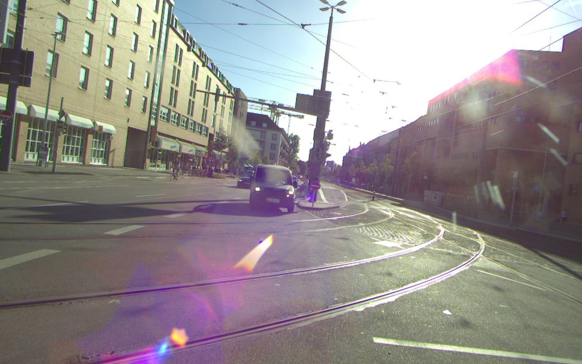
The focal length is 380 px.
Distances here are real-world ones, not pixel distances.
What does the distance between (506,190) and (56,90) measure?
178 feet

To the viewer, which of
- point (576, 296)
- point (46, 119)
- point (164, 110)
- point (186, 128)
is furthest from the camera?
point (186, 128)

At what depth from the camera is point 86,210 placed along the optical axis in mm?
9935

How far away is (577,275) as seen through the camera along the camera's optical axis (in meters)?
8.55

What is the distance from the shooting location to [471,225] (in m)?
19.7

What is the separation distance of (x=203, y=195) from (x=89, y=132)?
2028 centimetres

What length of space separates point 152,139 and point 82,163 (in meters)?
15.3

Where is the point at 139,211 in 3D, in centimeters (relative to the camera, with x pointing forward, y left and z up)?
(1073, 410, -78)

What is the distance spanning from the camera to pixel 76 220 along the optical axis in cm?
834

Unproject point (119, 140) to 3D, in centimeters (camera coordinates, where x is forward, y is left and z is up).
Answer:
(3962, 1712, 402)

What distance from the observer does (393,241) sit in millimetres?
10528

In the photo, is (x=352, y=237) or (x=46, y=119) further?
(x=46, y=119)

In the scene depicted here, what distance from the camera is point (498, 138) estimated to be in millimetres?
49221

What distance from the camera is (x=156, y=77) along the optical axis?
46740 mm

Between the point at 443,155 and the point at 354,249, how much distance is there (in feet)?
236

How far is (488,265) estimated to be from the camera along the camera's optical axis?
850 cm

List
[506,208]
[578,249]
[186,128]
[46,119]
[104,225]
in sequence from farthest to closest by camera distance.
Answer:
1. [186,128]
2. [506,208]
3. [46,119]
4. [578,249]
5. [104,225]

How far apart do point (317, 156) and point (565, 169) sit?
137 ft

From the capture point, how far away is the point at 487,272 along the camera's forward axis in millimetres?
7797

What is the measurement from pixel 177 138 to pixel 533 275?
53648mm

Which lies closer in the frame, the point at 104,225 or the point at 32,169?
the point at 104,225

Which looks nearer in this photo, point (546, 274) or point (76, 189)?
point (546, 274)

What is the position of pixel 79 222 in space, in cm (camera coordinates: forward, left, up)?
(817, 433, -79)
